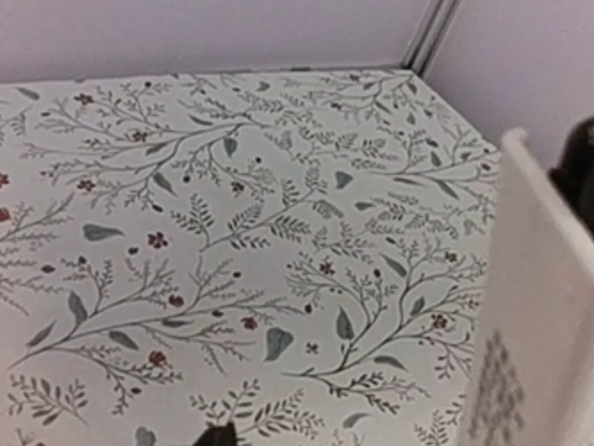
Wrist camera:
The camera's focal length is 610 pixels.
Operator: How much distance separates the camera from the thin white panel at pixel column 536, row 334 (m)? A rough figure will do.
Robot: approximately 0.06 meters
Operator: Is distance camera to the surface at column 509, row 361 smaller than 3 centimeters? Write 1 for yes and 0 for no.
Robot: 0
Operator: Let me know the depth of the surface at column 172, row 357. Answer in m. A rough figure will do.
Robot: approximately 0.40 meters
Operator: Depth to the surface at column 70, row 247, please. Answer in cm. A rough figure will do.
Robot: approximately 44 centimeters
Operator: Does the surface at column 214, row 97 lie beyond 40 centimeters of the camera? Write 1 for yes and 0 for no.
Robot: 1
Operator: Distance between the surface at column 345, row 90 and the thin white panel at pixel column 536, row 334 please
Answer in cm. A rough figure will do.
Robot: approximately 72 centimeters
